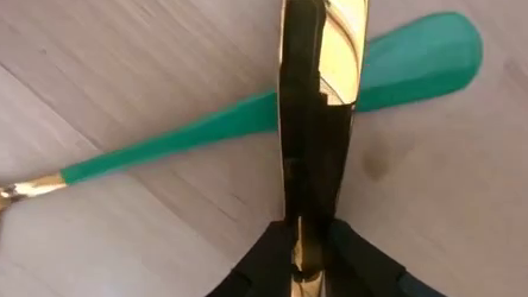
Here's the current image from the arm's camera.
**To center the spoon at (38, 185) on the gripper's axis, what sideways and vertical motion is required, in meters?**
Depth aside, aligning with the spoon at (38, 185) needs a move of 0.079 m to the left and 0.013 m up.

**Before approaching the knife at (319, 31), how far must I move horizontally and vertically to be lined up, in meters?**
Lining the jaws up with the knife at (319, 31) requires a translation of 0.000 m to the right and 0.055 m up.

